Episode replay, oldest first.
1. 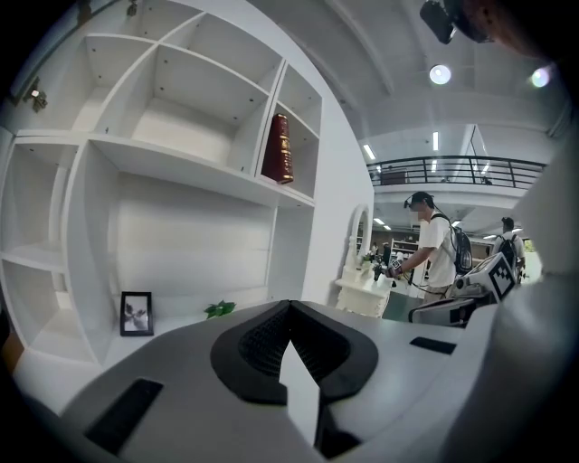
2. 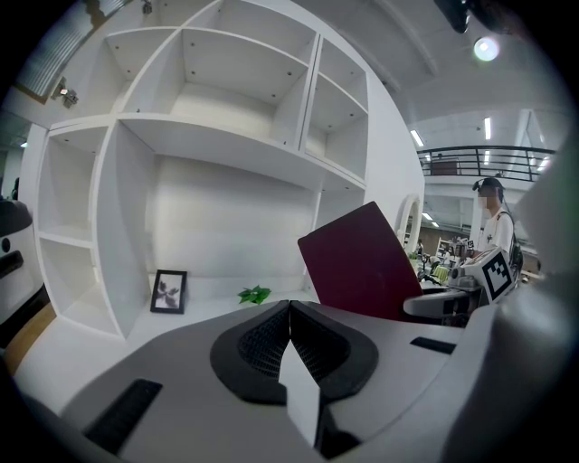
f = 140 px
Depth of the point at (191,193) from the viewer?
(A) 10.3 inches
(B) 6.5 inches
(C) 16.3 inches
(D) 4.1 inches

(C)

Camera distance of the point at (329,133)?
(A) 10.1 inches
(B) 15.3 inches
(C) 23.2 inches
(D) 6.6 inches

(C)

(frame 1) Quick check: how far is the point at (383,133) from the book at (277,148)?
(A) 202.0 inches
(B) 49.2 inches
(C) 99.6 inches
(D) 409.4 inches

(A)

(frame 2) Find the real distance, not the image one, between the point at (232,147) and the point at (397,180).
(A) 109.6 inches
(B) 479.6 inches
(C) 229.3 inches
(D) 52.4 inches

(D)

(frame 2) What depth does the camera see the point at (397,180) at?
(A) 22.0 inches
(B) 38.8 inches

(B)

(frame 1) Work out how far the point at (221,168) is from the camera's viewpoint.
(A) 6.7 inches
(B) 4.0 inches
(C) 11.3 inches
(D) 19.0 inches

(C)

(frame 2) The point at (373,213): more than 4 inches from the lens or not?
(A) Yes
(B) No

(A)

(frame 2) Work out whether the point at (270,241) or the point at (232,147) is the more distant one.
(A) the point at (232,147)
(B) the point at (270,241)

(B)

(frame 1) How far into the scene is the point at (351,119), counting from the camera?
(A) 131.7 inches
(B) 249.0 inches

(A)

